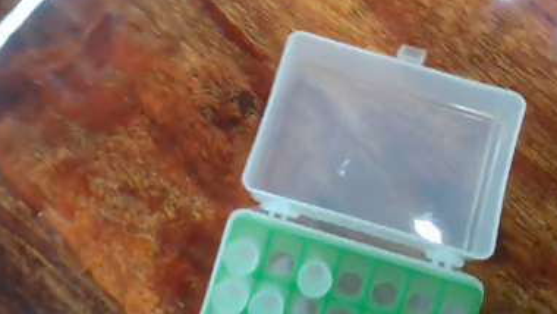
Tell me the distance from the viewpoint to the surface at (222, 267). (in centimeters)
Answer:
~30.7 centimetres.
Tell me the distance from the viewpoint to the surface at (441, 310). (in centimeters)
Answer:
~30.3 centimetres.
Tell me the distance from the viewpoint to the surface at (50, 263). (in centimeters)
Answer:
~45.6 centimetres.
Tell me the distance from the viewpoint to the surface at (339, 191). (in centimeters)
Answer:
~40.3 centimetres.
